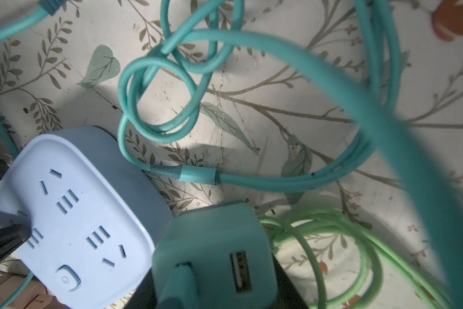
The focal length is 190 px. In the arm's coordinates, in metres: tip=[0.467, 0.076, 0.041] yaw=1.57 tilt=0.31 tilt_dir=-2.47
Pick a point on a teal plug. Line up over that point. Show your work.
Teal plug: pixel (192, 275)
Where the gripper would land: (225, 221)
Error right in the image ≈ -0.001 m
Error up in the image ≈ 0.021 m (measured in the arm's xy plane; from this camera angle, the point appears below the landing spot)
Image right, in the arm's axes = (cos(yaw), sin(yaw)) = (cos(1.57), sin(1.57)) = (0.001, 1.000)
Image up, in the arm's axes = (-sin(yaw), cos(yaw)) = (-1.000, 0.001)
Move = error right · image right + error up · image up = -0.001 · (0.001, 1.000) + 0.021 · (-1.000, 0.001) = (-0.021, -0.001) m
New position = tip + move = (0.467, 0.076) + (-0.021, -0.001) = (0.446, 0.075) m
Distance to move = √((-0.021)² + (-0.001)²) = 0.021 m
Already lined up (within 0.02 m)? 0.021 ≥ 0.02, so no
